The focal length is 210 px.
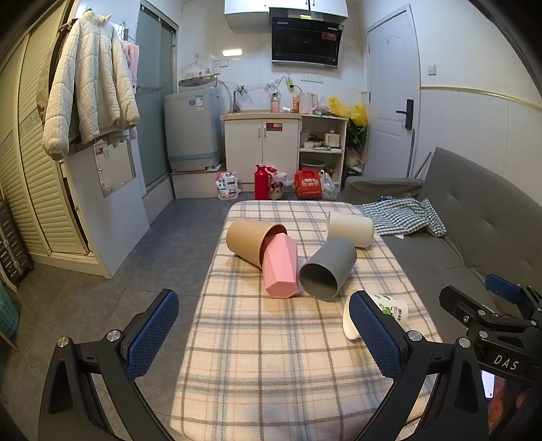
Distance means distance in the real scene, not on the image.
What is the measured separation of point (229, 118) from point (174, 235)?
3.799 ft

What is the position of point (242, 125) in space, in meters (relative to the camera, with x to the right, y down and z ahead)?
(-0.196, -0.988, 1.751)

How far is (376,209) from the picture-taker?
0.99m

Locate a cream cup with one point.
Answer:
(350, 228)

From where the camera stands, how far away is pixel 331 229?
0.42 metres

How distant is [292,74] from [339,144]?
94.8 cm

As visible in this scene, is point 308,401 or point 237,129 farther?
point 237,129

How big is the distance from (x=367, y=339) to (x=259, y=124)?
1.97m

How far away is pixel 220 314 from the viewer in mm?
298

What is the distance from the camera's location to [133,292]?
0.94 metres

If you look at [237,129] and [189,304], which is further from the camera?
[237,129]

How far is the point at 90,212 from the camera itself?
32.82 inches

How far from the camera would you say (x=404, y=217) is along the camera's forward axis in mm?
879

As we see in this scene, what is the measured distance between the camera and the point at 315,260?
0.991ft

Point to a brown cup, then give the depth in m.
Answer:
[252, 238], 0.351 m

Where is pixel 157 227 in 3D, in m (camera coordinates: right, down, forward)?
(-0.859, -0.040, 1.548)

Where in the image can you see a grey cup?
[326, 269]

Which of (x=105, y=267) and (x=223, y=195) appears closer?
(x=105, y=267)

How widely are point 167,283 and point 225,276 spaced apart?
0.83 meters

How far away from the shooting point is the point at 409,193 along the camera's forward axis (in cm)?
105.8

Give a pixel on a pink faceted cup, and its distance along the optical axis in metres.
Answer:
(279, 268), 0.314 metres

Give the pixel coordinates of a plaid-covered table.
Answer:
[264, 356]
